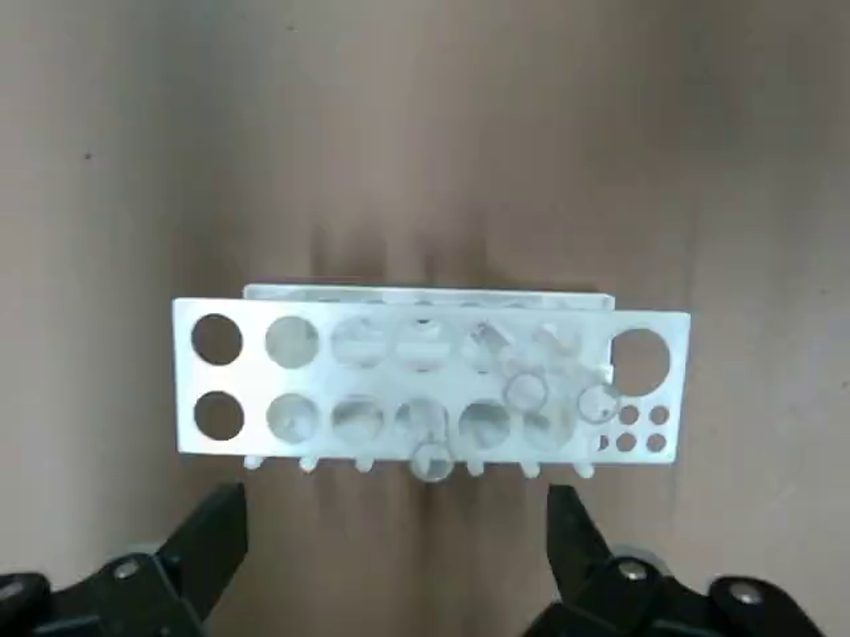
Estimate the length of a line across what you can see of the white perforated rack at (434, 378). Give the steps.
Actual size ≈ 22.1 cm
Opposite edges: (177, 377), (682, 392)
Apparent size = √((682 − 177)² + (392 − 377)²) = 505 px
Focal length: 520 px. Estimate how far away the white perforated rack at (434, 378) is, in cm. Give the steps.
Distance = focal length × actual size ÷ apparent size = 520 × 22.1 ÷ 505 = 22.8 cm
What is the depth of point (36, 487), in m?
0.33
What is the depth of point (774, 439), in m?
0.33
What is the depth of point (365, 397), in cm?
22.5
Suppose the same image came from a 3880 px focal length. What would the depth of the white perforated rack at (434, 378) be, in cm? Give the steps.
Distance = focal length × actual size ÷ apparent size = 3880 × 22.1 ÷ 505 = 169.8 cm
